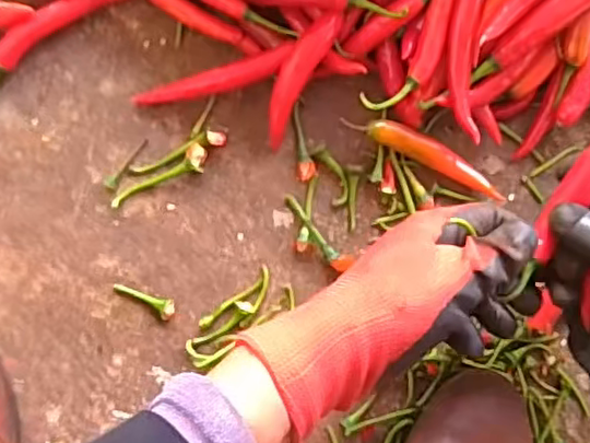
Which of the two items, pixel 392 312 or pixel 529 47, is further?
pixel 529 47

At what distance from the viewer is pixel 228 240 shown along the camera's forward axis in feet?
1.493

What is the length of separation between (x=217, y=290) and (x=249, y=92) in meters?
0.129

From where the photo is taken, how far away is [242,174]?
1.502ft

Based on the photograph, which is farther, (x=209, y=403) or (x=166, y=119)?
(x=166, y=119)

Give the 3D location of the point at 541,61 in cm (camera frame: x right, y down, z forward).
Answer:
(15.8, -10.3, 42.2)

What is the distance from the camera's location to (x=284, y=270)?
0.453 m

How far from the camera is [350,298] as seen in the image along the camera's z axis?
0.311 meters

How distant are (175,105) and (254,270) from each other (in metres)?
0.117

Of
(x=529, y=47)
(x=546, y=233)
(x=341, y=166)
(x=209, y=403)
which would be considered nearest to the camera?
(x=209, y=403)

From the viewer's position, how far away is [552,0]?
0.390 meters

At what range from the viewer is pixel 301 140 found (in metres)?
0.454

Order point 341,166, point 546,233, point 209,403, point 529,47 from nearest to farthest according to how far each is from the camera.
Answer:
point 209,403 → point 546,233 → point 529,47 → point 341,166

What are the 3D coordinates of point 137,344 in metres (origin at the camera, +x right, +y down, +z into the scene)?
(-0.095, 0.076, 0.455)

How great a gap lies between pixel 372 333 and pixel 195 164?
0.191 metres

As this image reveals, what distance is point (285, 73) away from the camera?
422mm

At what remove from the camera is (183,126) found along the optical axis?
1.507 ft

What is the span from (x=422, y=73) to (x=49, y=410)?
1.004 ft

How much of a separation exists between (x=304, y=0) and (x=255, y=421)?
24.8cm

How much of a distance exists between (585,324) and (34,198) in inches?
13.39

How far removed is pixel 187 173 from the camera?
456mm

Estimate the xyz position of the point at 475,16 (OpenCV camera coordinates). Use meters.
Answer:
(0.108, -0.123, 0.399)

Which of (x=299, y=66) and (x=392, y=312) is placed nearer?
(x=392, y=312)
